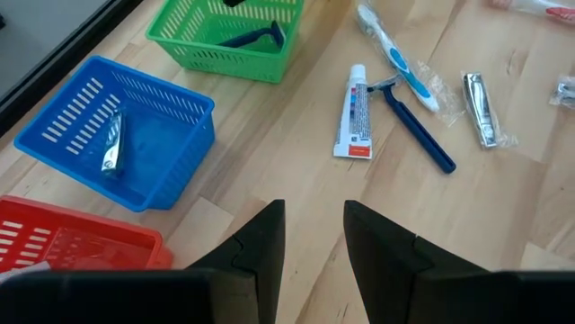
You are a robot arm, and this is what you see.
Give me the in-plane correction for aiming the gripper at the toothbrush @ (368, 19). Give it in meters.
0.081 metres to the right and 0.099 metres up

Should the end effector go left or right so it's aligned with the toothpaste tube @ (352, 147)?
right

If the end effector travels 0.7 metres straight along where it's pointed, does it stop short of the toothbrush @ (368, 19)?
no

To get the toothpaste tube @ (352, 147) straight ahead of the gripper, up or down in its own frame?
down

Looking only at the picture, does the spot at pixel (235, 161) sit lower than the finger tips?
no

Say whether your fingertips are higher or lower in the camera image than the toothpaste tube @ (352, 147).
lower

